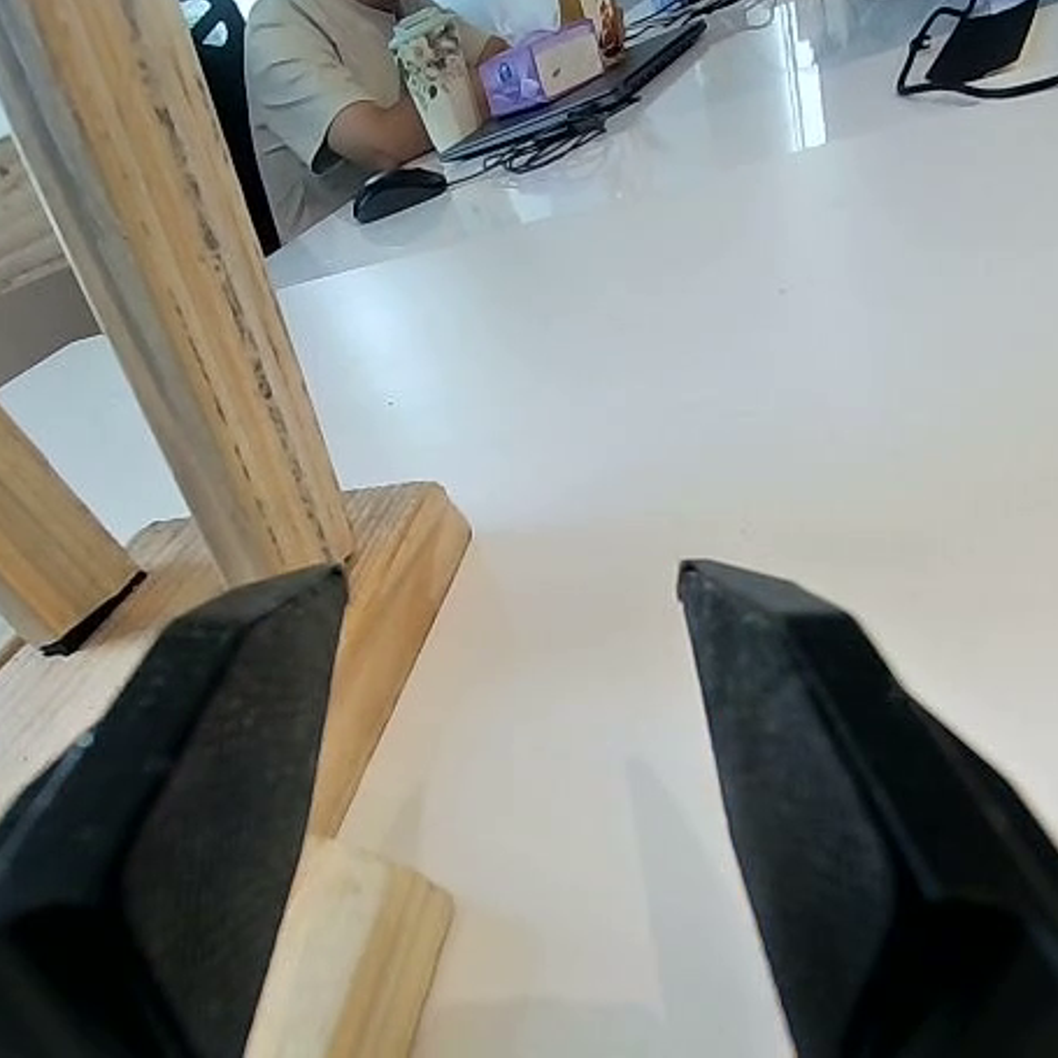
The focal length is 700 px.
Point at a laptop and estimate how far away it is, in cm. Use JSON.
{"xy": [610, 91], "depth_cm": 74.3}
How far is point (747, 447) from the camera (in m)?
0.220
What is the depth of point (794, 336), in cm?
26.0
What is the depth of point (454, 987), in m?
0.128
